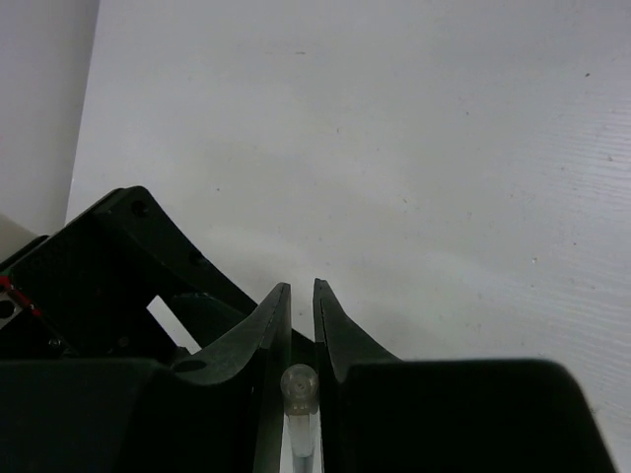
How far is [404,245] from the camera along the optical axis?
0.264m

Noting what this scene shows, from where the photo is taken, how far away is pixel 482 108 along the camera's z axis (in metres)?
0.236

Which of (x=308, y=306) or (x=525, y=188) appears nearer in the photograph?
(x=525, y=188)

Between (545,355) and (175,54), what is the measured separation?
1.461 feet

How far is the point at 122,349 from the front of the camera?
16.6 cm

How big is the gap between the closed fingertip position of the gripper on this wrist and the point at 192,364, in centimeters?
7.7

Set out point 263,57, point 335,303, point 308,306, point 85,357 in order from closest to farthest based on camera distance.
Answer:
point 335,303 → point 85,357 → point 308,306 → point 263,57

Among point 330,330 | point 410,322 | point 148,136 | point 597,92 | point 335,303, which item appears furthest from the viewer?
point 148,136

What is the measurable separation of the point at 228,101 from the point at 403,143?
19.2cm

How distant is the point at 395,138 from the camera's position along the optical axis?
0.270 m

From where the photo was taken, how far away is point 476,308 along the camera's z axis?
23.6 cm

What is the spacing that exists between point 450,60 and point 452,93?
0.022 meters

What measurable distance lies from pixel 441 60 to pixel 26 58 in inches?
22.56

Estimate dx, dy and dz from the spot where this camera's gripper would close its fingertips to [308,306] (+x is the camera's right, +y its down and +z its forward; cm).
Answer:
(-0.2, 3.4, 16.1)

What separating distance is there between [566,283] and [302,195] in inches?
7.54

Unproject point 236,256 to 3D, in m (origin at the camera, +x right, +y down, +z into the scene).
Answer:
(-0.075, 0.016, 0.359)

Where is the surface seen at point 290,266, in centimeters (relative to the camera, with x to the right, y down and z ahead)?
(-2.2, 2.2, 32.1)

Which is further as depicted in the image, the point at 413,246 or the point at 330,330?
the point at 413,246

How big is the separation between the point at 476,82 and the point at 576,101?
0.056 m

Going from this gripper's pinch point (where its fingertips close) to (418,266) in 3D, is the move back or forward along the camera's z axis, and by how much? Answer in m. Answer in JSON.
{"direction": "forward", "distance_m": 0.108}

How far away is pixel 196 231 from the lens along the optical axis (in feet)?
1.294

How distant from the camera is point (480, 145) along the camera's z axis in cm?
23.7

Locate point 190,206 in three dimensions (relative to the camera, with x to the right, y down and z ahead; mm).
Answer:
(-130, -34, 401)

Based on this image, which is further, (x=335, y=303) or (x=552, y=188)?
(x=552, y=188)

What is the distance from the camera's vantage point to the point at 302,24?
322 mm

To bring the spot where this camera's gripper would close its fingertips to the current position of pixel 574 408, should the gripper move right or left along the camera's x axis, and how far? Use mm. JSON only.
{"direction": "right", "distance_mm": 26}

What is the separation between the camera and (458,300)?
0.794 ft
